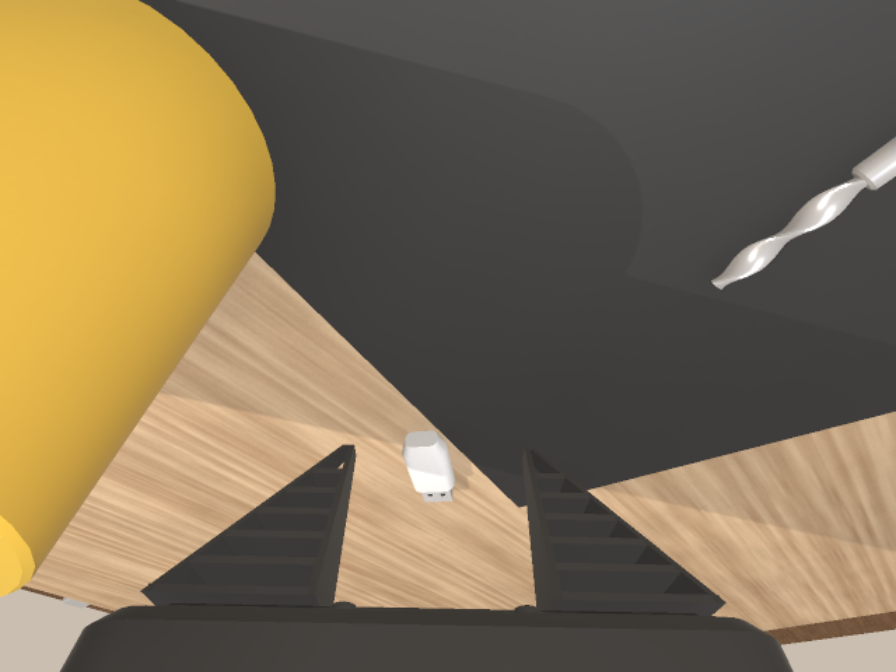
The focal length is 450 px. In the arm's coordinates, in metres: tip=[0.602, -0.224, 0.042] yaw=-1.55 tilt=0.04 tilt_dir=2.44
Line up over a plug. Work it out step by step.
Plug: pixel (429, 465)
Spot straight below the gripper: (443, 391)
Error right in the picture ≈ -0.004 m
Error up in the picture ≈ -0.032 m
Picture right, in the arm's axes = (cos(yaw), sin(yaw)) = (cos(-1.55), sin(-1.55)) = (0.021, -1.000)
Picture up, in the arm's axes = (-sin(yaw), cos(yaw)) = (1.000, 0.021)
Move = error right * picture right + error up * picture up = -0.004 * (0.021, -1.000) + (-0.032) * (1.000, 0.021) = (-0.032, 0.003) m
New position = tip + move = (0.602, -0.224) + (-0.032, 0.003) = (0.570, -0.221) m
Distance to move = sqrt((-0.032)^2 + 0.003^2) = 0.032 m
Lined up before the move (within 0.02 m)? 0.032 >= 0.02, so no
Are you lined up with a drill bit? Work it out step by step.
Drill bit: pixel (814, 214)
Spot straight below the gripper: (443, 391)
Error right in the picture ≈ 0.081 m
Error up in the picture ≈ 0.069 m
Picture right, in the arm's axes = (cos(yaw), sin(yaw)) = (cos(-1.55), sin(-1.55)) = (0.021, -1.000)
Picture up, in the arm's axes = (-sin(yaw), cos(yaw)) = (1.000, 0.021)
Move = error right * picture right + error up * picture up = 0.081 * (0.021, -1.000) + 0.069 * (1.000, 0.021) = (0.071, -0.080) m
New position = tip + move = (0.602, -0.224) + (0.071, -0.080) = (0.673, -0.304) m
Distance to move = sqrt(0.071^2 + (-0.080)^2) = 0.107 m
Lined up (within 0.02 m)? 0.107 >= 0.02, so no
